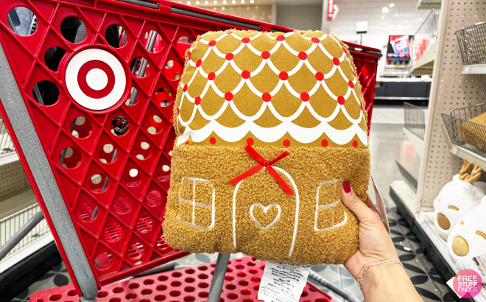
the gingerbread house pillow width estimate: 28 cm.
the beaded bracelet real-world length: 6 cm.
camera range to the gingerbread house pillow: 49 cm.
